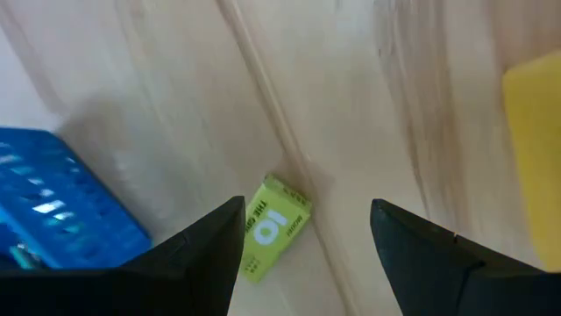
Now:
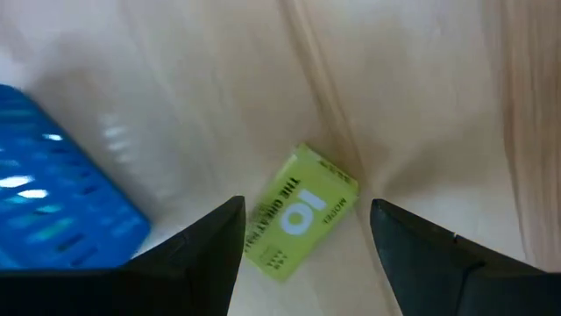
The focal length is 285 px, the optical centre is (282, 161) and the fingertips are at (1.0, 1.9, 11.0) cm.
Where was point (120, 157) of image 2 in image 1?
[128, 185]
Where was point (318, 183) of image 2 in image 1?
[282, 205]
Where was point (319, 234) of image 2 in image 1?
[283, 244]
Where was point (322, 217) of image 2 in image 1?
[285, 230]
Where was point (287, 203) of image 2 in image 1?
[258, 220]
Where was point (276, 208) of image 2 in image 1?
[251, 224]
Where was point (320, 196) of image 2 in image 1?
[283, 214]
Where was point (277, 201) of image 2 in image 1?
[251, 219]
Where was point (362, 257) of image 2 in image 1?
[320, 264]
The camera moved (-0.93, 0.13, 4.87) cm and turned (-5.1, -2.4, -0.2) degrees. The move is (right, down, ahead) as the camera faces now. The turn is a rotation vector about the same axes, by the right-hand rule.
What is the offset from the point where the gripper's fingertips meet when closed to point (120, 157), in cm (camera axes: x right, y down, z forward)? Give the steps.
Match in image 1: (128, 185)
Lens distortion: small
Without the rotation = (128, 185) rotated by (5.1, 2.4, 0.2) degrees = (144, 159)
Disparity in x = 144 - 120 = 24 px
Pixels from centre = 144 - 282 = -138 px
Depth = (focal length * move right - pixels from centre * move ahead) / disparity = (285 * (-0.93) - (-138) * 4.87) / 24 = (-265.05 - (-672.06)) / 24 = 407.01 / 24 = 17.0 cm
Right of the camera = (x - centre x) * depth / focal length = (120 - 282) * 17.0 / 285 = -9.7 cm
Down from the camera = (y - centre y) * depth / focal length = (157 - 161) * 17.0 / 285 = -0.2 cm
From the fingertips = (right, down, depth) - fingertips = (-9.7, -0.2, 17.0) - (1.0, 1.9, 11.0) = (-10.7, -2.1, 6.0) cm
If I closed now, would that point be between the fingertips? no
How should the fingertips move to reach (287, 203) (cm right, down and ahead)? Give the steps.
Match in image 1: (258, 220)
Lens distortion: small
Without the rotation = (258, 220) rotated by (5.1, 2.4, 0.2) degrees = (270, 194)
Disparity in x = 270 - 287 = -17 px
Pixels from centre = 270 - 282 = -12 px
Depth = (focal length * move right - pixels from centre * move ahead) / disparity = (285 * (-0.93) - (-12) * 4.87) / (-17) = (-265.05 - (-58.44)) / (-17) = -206.61 / (-17) = 12.2 cm
Right of the camera = (x - centre x) * depth / focal length = (287 - 282) * 12.2 / 285 = 0.2 cm
Down from the camera = (y - centre y) * depth / focal length = (203 - 161) * 12.2 / 285 = 1.8 cm
From the fingertips = (right, down, depth) - fingertips = (0.2, 1.8, 12.2) - (1.0, 1.9, 11.0) = (-0.8, -0.1, 1.2) cm
If I closed now, would that point be between the fingertips? maybe
